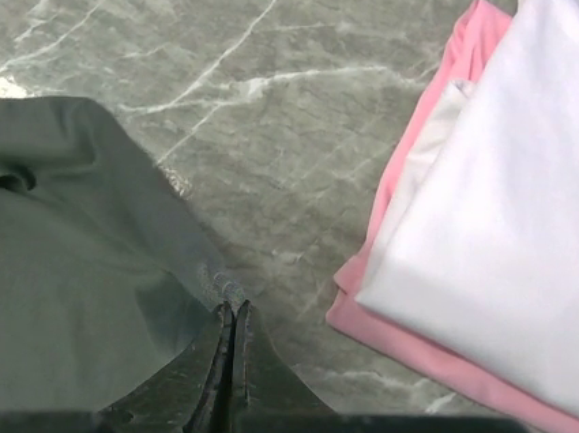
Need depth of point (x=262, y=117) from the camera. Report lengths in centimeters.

32.6 cm

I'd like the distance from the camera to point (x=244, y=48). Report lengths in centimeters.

33.1 cm

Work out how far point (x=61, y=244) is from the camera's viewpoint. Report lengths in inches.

11.8 in

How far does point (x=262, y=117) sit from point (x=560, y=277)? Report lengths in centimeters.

18.4 cm

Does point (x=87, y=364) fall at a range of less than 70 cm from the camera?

Yes

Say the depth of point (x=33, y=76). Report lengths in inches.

12.6 in

